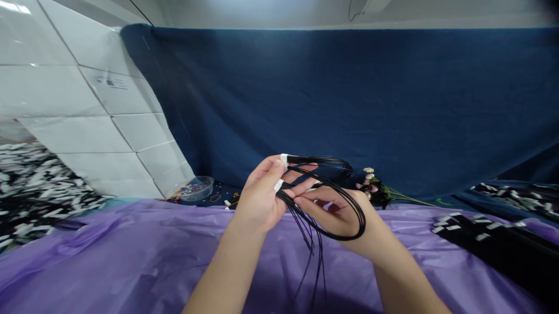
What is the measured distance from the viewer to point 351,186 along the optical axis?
580 millimetres

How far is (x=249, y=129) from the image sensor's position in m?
0.50

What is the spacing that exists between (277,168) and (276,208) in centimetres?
7.1

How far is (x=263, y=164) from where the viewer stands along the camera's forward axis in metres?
0.19

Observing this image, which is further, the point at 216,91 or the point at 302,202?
the point at 216,91

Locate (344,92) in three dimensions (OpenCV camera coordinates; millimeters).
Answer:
(172, -245, 399)

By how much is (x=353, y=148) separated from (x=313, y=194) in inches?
15.09

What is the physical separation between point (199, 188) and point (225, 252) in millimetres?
501

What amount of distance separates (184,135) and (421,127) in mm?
846

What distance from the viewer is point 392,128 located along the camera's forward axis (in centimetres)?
46.2

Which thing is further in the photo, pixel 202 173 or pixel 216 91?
pixel 202 173

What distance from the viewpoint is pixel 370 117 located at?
436mm

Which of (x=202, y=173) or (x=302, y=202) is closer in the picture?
(x=302, y=202)

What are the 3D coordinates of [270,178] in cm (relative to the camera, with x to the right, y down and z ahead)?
(-1.7, 3.6, 16.6)

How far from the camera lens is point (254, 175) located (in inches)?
7.37

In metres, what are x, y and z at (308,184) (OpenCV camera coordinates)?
(0.034, 0.056, 0.200)

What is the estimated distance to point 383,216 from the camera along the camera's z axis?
42.6 centimetres

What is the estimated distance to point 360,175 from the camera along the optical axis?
55.0cm

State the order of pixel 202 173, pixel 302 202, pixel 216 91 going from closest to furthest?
pixel 302 202, pixel 216 91, pixel 202 173

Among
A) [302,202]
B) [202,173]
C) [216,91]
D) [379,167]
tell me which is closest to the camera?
[302,202]

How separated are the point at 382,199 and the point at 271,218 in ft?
1.64

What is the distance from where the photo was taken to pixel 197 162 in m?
0.57

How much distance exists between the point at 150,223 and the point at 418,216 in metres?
0.81
